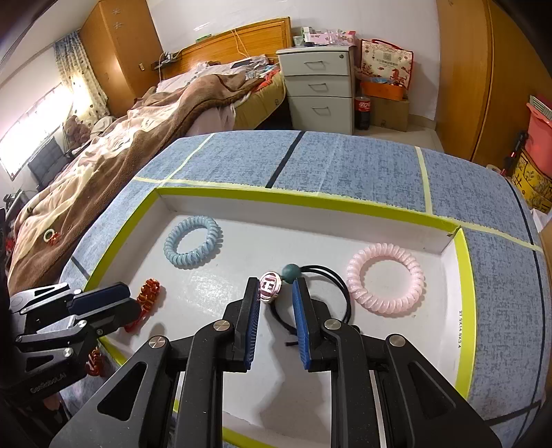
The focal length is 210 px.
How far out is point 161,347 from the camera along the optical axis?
0.197 ft

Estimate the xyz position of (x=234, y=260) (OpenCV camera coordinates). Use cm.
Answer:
(-3.0, 2.2, 15.9)

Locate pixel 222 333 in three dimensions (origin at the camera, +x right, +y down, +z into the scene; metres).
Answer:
(-0.020, 0.039, 0.072)

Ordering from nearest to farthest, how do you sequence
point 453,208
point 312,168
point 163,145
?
point 453,208 → point 312,168 → point 163,145

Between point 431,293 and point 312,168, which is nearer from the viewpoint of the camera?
point 431,293

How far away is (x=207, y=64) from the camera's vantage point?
1.296 metres

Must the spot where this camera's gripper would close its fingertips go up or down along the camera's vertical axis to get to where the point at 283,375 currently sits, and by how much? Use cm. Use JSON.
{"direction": "down", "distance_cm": 4.6}

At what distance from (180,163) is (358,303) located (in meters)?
0.293

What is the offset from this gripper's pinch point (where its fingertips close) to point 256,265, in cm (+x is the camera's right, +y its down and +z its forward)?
(-1.4, -1.2, 2.3)

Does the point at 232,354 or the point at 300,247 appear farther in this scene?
the point at 300,247

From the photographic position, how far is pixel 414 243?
0.420 feet

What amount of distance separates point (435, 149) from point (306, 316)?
4.789 ft

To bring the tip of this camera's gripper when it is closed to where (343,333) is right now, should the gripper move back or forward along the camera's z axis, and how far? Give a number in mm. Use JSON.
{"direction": "back", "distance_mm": 57}

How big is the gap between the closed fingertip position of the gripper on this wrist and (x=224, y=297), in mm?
39

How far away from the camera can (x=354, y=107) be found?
41.70 inches

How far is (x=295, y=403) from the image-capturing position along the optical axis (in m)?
0.090

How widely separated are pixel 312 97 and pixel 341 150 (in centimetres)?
106.1

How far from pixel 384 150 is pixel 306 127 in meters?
1.144

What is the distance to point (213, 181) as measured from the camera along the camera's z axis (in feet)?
0.764

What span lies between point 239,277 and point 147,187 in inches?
8.72

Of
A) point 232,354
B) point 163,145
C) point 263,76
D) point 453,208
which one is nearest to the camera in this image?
point 232,354

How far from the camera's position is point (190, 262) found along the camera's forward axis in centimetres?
16.1

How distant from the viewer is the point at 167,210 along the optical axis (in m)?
0.212

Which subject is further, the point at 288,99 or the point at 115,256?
the point at 288,99

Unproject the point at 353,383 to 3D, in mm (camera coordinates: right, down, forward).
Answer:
(24, 46, 48)

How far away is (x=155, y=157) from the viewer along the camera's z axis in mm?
317

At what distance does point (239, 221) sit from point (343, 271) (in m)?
0.096
